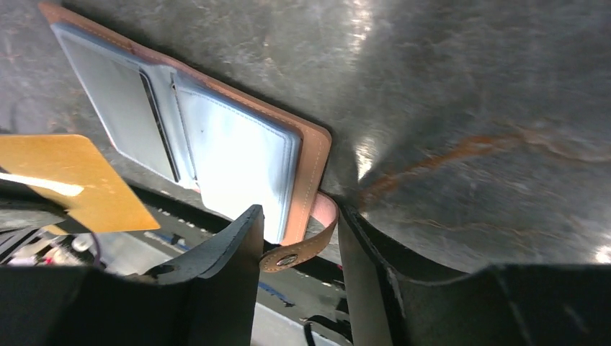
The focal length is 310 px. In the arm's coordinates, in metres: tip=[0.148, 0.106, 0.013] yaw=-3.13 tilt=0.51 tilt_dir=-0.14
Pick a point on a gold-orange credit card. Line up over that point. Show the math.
Gold-orange credit card: pixel (56, 162)
Going straight down, the gripper lands at: (301, 209)
Gap right in the image: about -0.070 m
Gap up in the image: about 0.044 m
Image right, in the arm's axes = (cos(yaw), sin(yaw)) = (cos(-3.13), sin(-3.13)) = (-1.000, -0.012)
Image up, in the arm's axes = (-sin(yaw), cos(yaw)) = (0.012, -1.000)
Move = gap right * image right + gap up * image up = -0.070 * (-1.000, -0.012) + 0.044 * (0.012, -1.000) = (0.071, -0.043) m
Target = tip + move = (0.148, 0.106) + (0.071, -0.043) = (0.219, 0.063) m
Length of the move = sqrt(0.071^2 + (-0.043)^2) = 0.083 m
Lined up before moving (within 0.02 m)? 0.083 >= 0.02, so no
